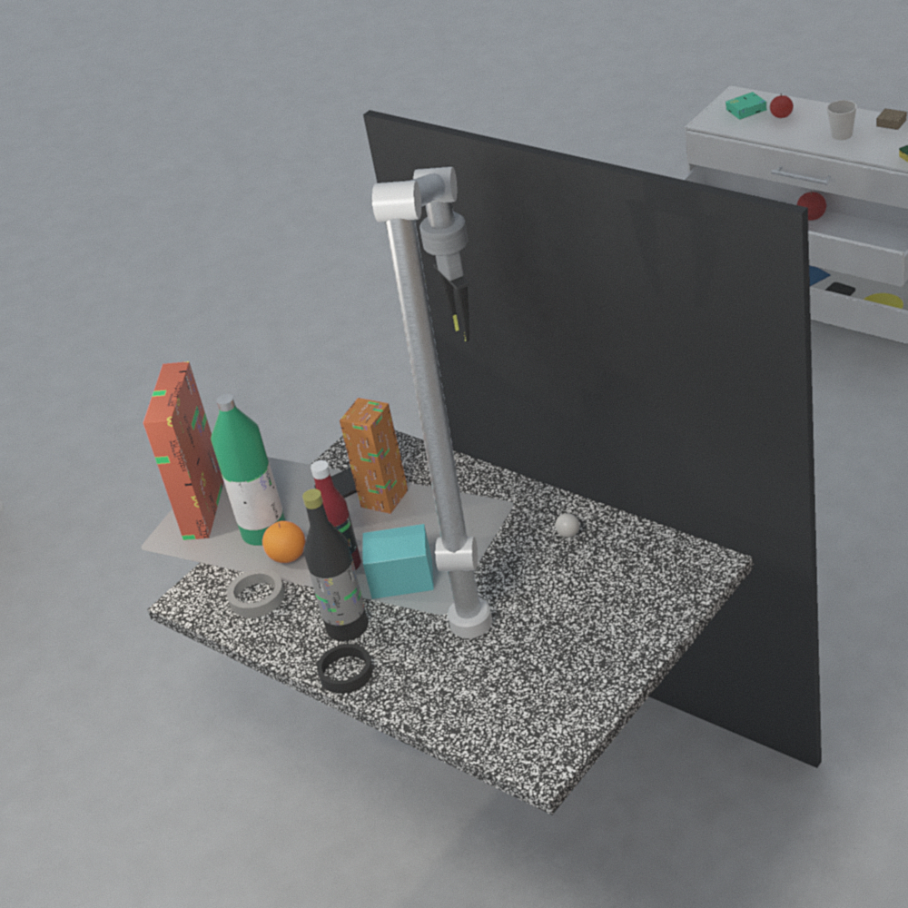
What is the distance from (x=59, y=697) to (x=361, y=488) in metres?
1.25

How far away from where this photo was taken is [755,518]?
10.208ft

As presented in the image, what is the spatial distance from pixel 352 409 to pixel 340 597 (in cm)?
39.1

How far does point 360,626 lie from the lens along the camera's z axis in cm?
287.2

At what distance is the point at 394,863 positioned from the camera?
342.5cm

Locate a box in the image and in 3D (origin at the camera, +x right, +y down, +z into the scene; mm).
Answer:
(398, 561), at (-97, 186, 2894)

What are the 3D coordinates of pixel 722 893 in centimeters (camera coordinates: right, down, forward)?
(52.1, 85.4, 324.6)

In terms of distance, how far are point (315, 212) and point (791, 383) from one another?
2973 millimetres

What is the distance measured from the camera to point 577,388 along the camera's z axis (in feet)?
10.52

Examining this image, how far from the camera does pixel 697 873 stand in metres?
3.29

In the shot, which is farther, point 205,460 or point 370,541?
point 205,460

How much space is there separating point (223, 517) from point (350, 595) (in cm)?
46.8

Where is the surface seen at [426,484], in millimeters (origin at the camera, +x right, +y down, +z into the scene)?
(-53, 58, 3173)

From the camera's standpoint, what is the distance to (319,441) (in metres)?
4.57

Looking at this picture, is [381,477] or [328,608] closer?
[328,608]

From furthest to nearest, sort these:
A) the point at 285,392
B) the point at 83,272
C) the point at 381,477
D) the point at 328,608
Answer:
1. the point at 83,272
2. the point at 285,392
3. the point at 381,477
4. the point at 328,608

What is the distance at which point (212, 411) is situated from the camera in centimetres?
476.1

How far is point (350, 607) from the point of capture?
2834mm
